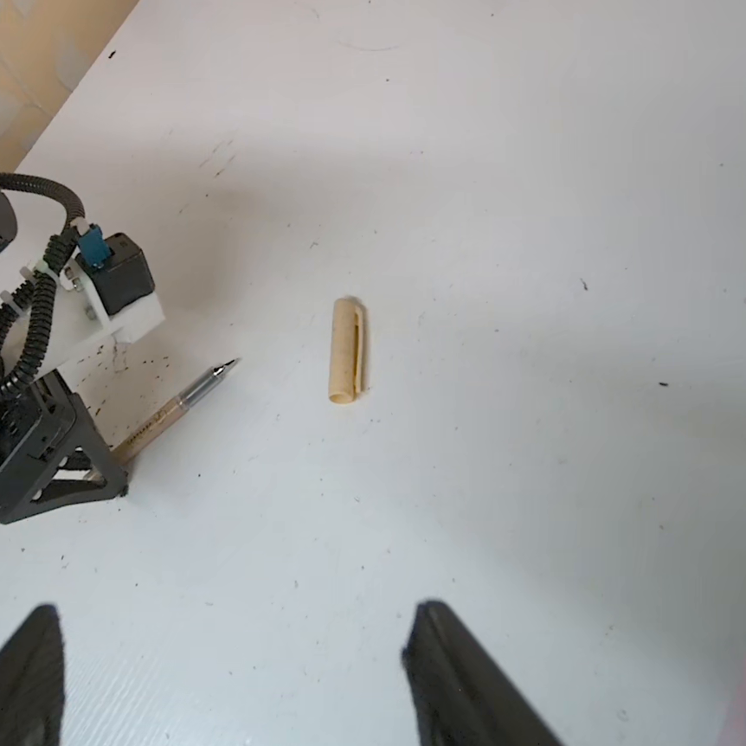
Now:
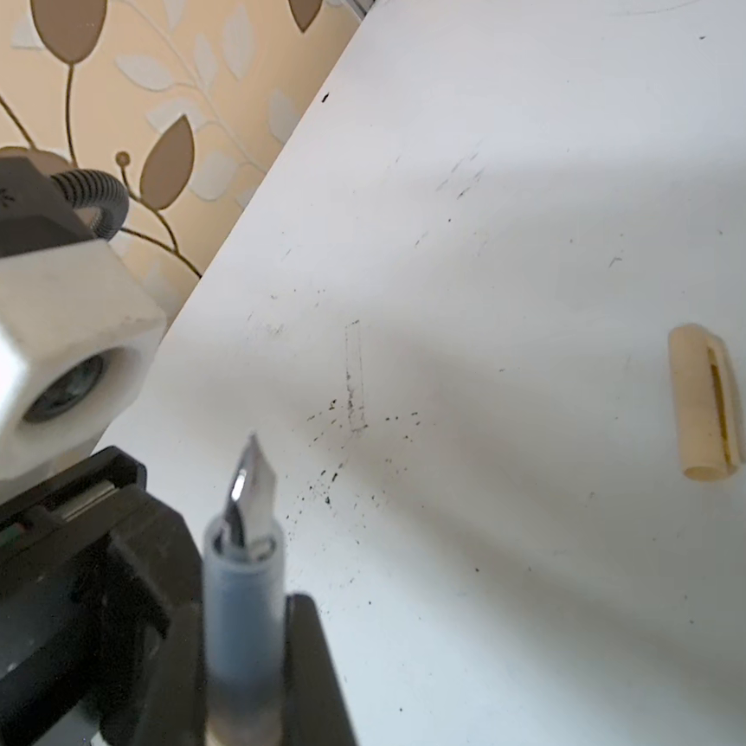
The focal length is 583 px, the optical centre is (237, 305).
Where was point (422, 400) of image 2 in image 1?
[171, 347]
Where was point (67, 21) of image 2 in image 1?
out of view
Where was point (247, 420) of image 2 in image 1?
hidden
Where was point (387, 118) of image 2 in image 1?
[164, 90]
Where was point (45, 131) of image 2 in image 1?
out of view
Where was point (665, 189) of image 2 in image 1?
[349, 194]
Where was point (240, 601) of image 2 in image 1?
moved
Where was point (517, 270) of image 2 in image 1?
[249, 245]
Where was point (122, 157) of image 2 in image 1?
out of view
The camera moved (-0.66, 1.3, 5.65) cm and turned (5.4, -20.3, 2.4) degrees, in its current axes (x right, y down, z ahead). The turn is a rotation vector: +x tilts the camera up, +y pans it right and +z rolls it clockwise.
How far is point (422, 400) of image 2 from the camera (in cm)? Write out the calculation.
In image 1: (171, 347)
Lens distortion: small
Corrected for the turn = (171, 347) rotated by (-5.4, 20.3, -2.4) degrees = (384, 403)
Disparity in x = 384 - 422 = -38 px
Pixels from centre = 384 - 237 = 147 px
Depth = (focal length * move right - pixels from centre * move ahead) / disparity = (583 * (-0.66) - 147 * 5.65) / (-38) = (-384.78 - 830.55) / (-38) = -1215.33 / (-38) = 32.0 cm
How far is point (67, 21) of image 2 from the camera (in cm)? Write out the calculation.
In image 1: out of view, so can't triangulate
Estimated depth: about 63.2 cm
